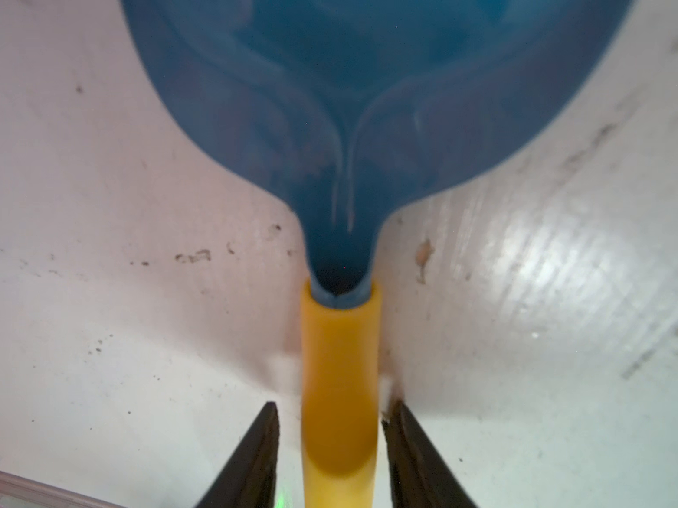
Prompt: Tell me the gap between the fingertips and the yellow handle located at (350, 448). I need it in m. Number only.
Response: 0.019

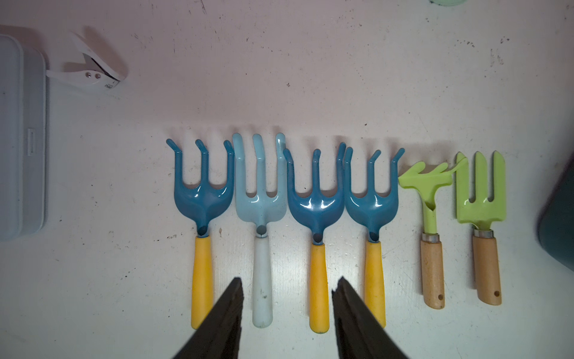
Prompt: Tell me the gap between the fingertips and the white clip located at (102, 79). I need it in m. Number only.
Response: 0.281

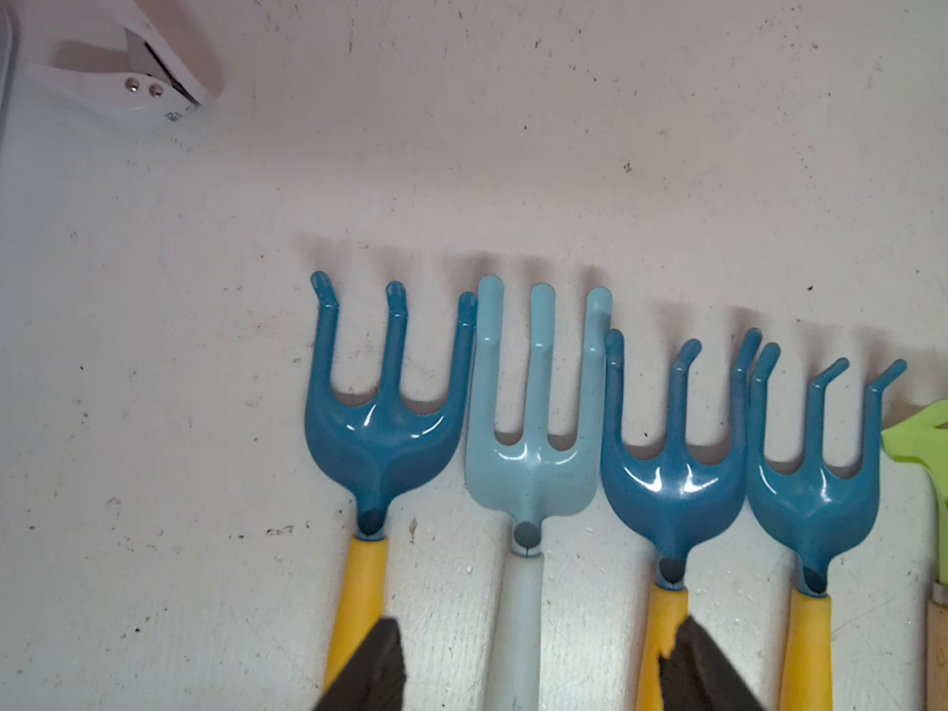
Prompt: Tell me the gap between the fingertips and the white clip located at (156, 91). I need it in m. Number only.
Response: 0.259

